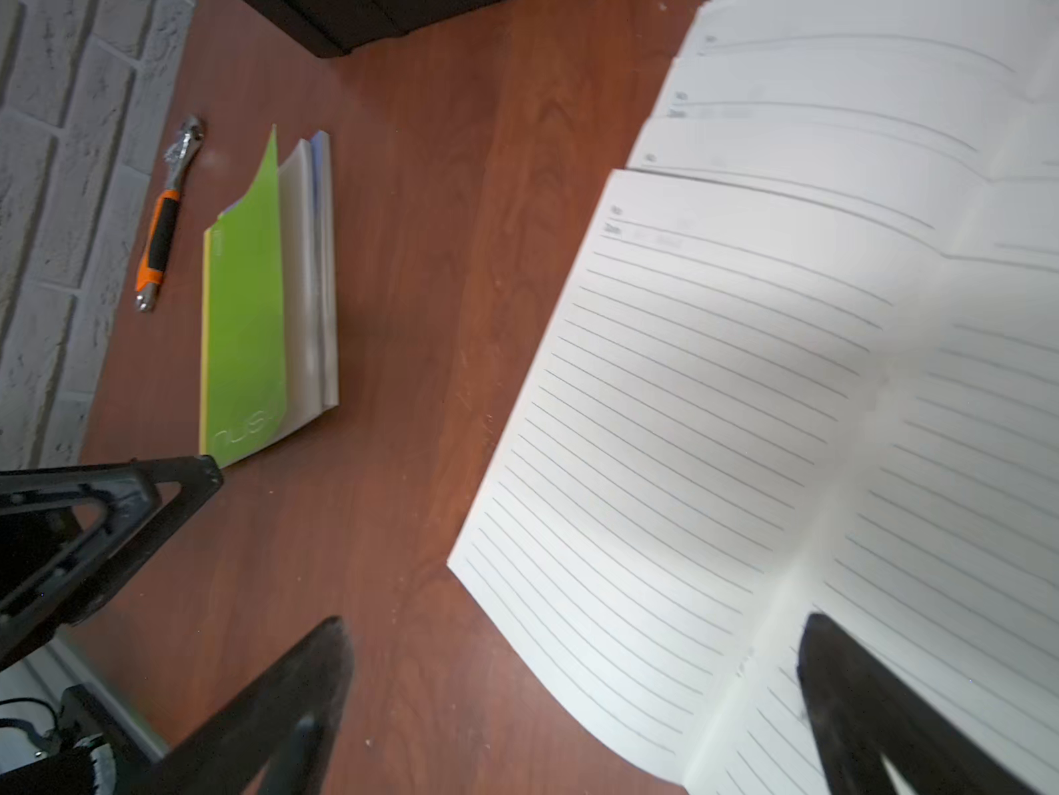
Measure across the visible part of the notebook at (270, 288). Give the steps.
Real size ~ 21.7 cm
Edge pixels: (268, 445), (273, 131)
Size in the image = sqrt((273 - 268)**2 + (445 - 131)**2) = 314 px
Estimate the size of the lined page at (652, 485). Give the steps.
Real size ~ 20.9 cm
Edge pixels: (557, 697), (782, 198)
Size in the image = sqrt((782 - 557)**2 + (697 - 198)**2) = 547 px
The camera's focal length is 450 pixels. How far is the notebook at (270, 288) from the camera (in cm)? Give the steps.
Depth = focal length * real size / size in the image = 450 * 21.7 / 314 = 31.1 cm
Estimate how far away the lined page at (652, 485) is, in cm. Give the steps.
Depth = focal length * real size / size in the image = 450 * 20.9 / 547 = 17.2 cm
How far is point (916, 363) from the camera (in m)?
0.149
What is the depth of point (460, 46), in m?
0.289
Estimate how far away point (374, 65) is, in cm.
32.8
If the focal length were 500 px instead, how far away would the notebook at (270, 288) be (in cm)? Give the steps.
Depth = focal length * real size / size in the image = 500 * 21.7 / 314 = 34.6 cm
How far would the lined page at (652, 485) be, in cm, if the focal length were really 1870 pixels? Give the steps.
Depth = focal length * real size / size in the image = 1870 * 20.9 / 547 = 71.4 cm
